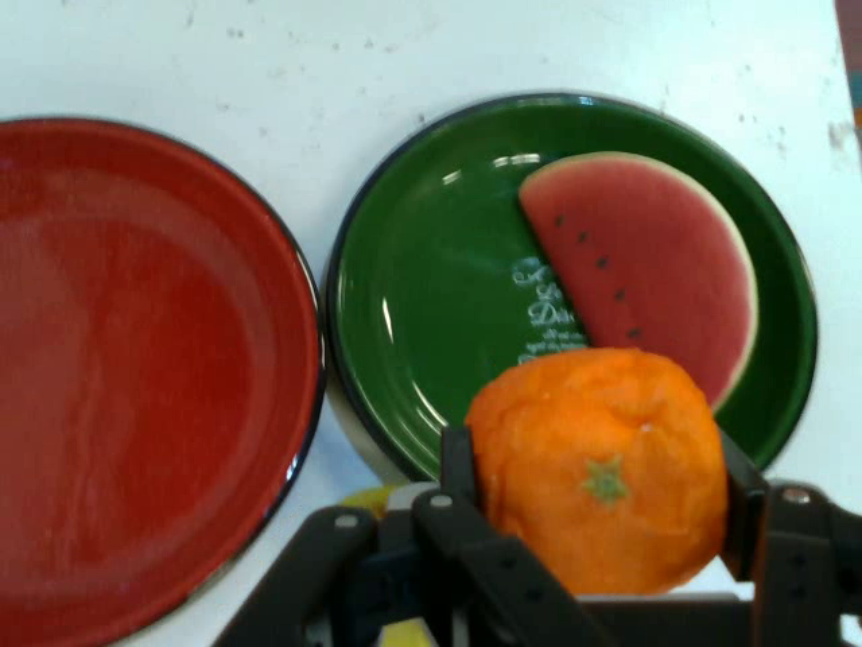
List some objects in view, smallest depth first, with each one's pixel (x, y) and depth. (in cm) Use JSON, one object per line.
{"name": "watermelon slice", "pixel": [645, 256], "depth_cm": 37.3}
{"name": "red plate", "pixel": [162, 348], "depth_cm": 37.7}
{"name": "green plate", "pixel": [439, 283], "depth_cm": 39.8}

